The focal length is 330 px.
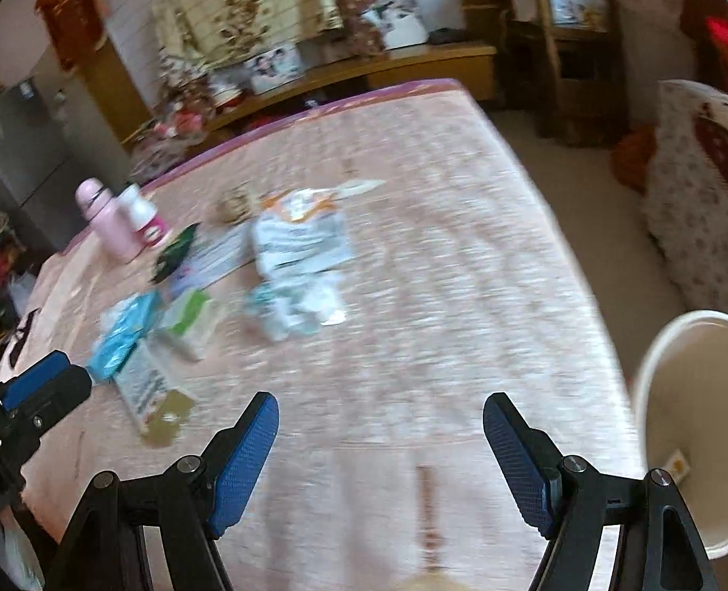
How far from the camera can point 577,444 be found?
13.7 cm

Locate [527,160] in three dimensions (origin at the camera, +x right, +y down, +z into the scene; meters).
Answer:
(0.606, -0.516, 1.042)

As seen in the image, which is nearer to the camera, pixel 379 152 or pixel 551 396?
pixel 551 396

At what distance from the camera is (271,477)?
0.585 feet

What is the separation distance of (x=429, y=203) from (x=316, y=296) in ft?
0.48

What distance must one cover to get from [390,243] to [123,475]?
0.33 metres

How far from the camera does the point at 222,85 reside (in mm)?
1221

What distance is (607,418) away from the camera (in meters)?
0.14

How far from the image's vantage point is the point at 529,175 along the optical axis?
98.9 centimetres

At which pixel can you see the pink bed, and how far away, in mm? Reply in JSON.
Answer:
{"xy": [426, 308], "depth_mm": 226}

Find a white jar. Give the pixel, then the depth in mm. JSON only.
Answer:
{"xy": [143, 216], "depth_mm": 402}

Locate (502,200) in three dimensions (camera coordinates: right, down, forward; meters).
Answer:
(0.128, -0.090, 0.277)

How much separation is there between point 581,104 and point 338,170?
1142 millimetres

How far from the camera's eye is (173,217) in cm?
49.5

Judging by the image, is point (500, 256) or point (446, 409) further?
point (500, 256)

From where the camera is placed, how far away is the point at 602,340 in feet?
0.56

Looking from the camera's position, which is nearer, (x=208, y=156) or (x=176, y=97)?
(x=208, y=156)

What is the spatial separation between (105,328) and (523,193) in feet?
1.62

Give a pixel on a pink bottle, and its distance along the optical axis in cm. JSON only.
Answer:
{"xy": [109, 226], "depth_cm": 40.3}

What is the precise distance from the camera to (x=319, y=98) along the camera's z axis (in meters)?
1.27
